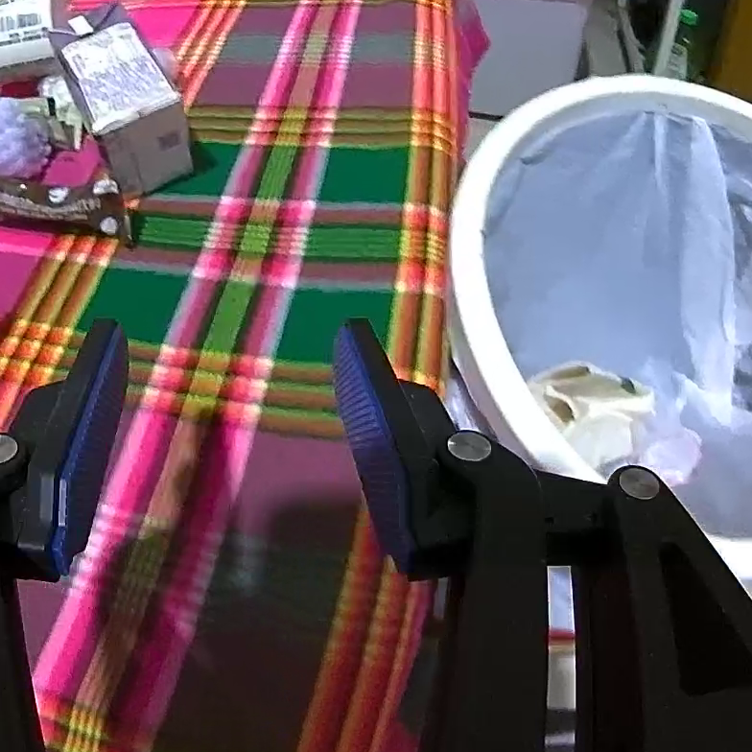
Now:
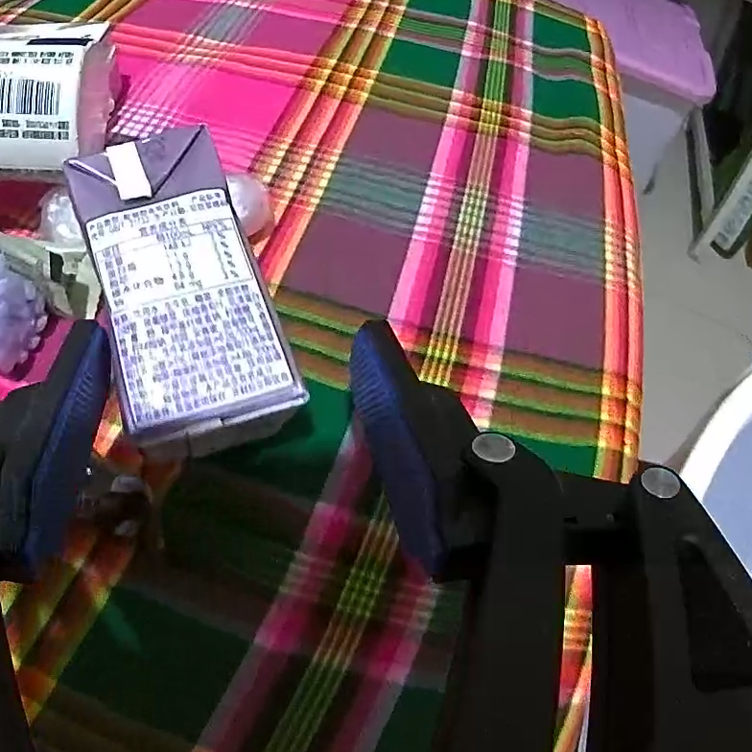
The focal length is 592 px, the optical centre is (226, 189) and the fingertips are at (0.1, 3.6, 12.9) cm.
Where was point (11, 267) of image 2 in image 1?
[25, 114]
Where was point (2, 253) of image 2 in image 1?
[19, 108]
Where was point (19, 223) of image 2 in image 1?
[27, 96]
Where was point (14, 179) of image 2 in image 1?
[20, 76]
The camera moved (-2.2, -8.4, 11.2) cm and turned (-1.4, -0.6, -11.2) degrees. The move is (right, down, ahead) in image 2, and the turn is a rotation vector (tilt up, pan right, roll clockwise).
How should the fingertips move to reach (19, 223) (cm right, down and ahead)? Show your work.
Match in image 1: (27, 96)
Lens distortion: small
Without the rotation = (27, 96) rotated by (1.4, 0.6, 11.2) degrees = (56, 45)
Parallax in y = 45 − 223 = -178 px
Pixels from centre = 45 − 189 = -144 px
Depth = (focal length × move down − pixels from centre × move ahead) / parallax = (592 × (-8.4) − (-144) × 11.2) / (-178) = (-4972.8 − (-1612.8)) / (-178) = -3360 / (-178) = 18.9 cm
Right of the camera ≈ -6.9 cm
Down from the camera ≈ 1.2 cm
From the fingertips = (right, down, depth) − fingertips = (-6.9, 1.2, 18.9) − (0.1, 3.6, 12.9) = (-7.0, -2.4, 6.0) cm
Between the fingers? no
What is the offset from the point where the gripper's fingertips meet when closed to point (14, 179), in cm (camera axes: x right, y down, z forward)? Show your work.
Match in image 1: (20, 76)
Lens distortion: too large to triangulate
Estimated depth ≈ 17.7 cm
Right of the camera ≈ -6.6 cm
Down from the camera ≈ -0.3 cm
From the fingertips = (right, down, depth) − fingertips = (-6.6, -0.3, 17.7) − (0.1, 3.6, 12.9) = (-6.7, -3.9, 4.8) cm
Between the fingers? no
